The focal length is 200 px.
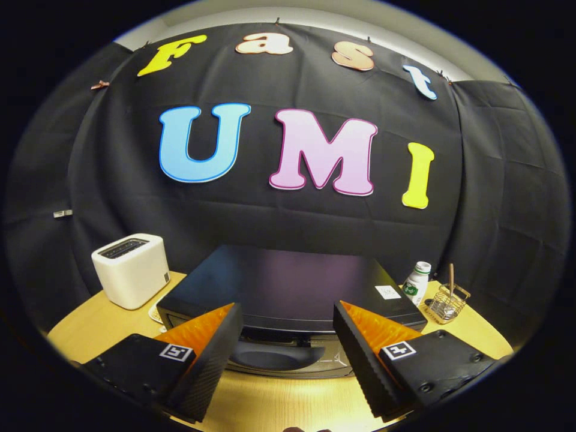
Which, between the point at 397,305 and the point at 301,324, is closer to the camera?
the point at 301,324

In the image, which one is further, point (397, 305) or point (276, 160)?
point (276, 160)

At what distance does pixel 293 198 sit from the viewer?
625mm

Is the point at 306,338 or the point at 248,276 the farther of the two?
the point at 248,276

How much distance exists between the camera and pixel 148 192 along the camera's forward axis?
0.56 metres

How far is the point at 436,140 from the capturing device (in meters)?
0.65

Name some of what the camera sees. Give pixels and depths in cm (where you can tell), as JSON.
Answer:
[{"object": "toaster oven", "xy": [291, 288], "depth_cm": 23.9}, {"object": "round wooden counter", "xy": [81, 336]}, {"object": "dark curved handle", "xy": [273, 354]}, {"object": "small wire basket", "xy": [446, 305]}]

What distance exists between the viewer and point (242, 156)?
1.913ft

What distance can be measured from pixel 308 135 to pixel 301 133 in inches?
0.89

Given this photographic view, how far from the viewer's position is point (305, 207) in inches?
24.99

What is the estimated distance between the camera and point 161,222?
58.9 cm

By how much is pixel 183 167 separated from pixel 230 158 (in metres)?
0.16

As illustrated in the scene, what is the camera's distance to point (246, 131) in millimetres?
568

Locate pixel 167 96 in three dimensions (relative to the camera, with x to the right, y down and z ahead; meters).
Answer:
(-0.455, -0.524, 0.499)

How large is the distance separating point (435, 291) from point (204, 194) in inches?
33.99

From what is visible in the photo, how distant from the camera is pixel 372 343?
73 mm

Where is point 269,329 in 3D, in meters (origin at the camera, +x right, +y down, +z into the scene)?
(-0.018, 0.125, 0.160)

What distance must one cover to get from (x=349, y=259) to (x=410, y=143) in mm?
648
